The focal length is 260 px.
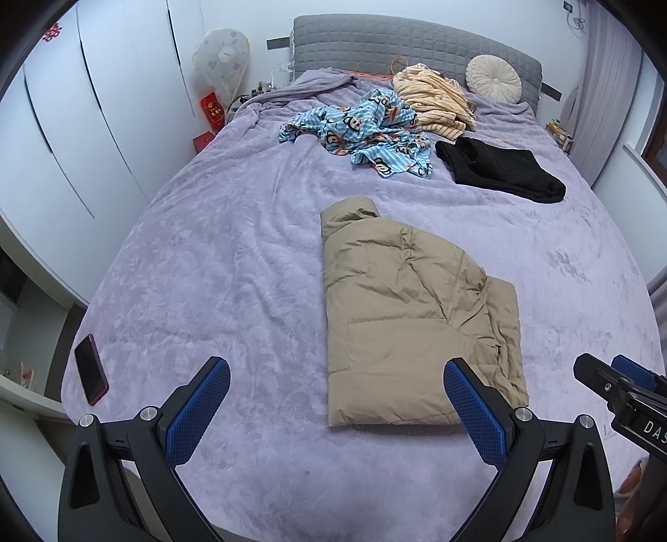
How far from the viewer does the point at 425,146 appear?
69.9 cm

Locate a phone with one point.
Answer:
(91, 369)

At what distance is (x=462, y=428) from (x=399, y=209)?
18.44 inches

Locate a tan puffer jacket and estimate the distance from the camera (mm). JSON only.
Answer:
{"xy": [413, 317], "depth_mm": 309}

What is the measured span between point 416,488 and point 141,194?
1864 mm

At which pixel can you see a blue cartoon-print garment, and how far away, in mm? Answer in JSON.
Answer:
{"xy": [367, 129], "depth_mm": 658}

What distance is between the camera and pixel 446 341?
0.291 metres

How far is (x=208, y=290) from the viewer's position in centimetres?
45.9

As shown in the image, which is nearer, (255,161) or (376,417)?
(376,417)

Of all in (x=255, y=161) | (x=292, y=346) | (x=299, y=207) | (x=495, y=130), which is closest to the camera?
(x=292, y=346)

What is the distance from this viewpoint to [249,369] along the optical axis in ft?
1.226

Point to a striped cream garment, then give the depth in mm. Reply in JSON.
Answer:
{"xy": [434, 100], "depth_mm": 788}

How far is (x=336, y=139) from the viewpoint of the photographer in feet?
2.286

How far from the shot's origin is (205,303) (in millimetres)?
444

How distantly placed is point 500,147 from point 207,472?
130.1 cm

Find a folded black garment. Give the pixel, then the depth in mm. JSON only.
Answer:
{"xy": [500, 169], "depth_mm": 634}

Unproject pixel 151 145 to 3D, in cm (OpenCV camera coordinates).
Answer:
(-120.4, -91.0, 116.9)

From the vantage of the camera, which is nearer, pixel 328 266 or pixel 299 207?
pixel 328 266

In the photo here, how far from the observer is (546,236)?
1.726ft

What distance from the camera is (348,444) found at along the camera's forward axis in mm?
306

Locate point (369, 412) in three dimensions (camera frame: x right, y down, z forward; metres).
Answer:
(0.039, 0.143, 0.262)

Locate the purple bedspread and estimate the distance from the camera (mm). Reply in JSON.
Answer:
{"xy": [234, 259], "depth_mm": 494}

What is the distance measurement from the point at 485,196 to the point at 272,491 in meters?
0.798
